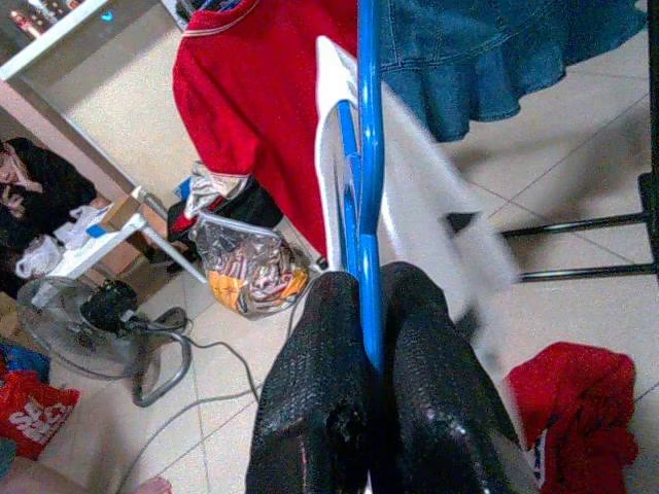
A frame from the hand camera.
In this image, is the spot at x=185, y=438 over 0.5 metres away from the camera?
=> Yes.
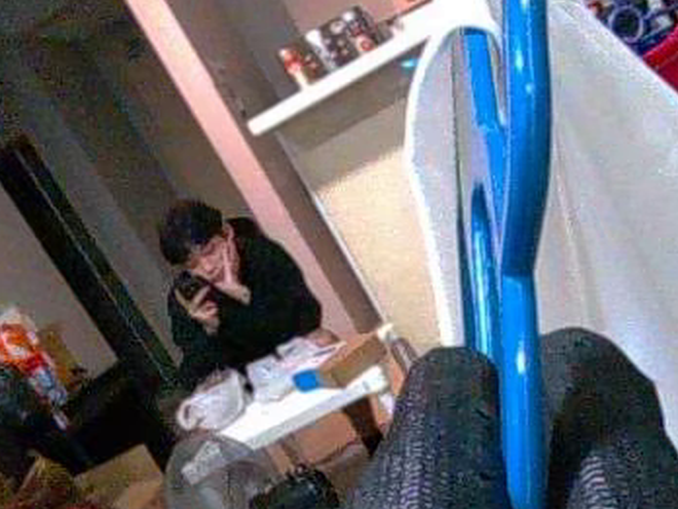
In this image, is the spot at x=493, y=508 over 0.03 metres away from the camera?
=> Yes.
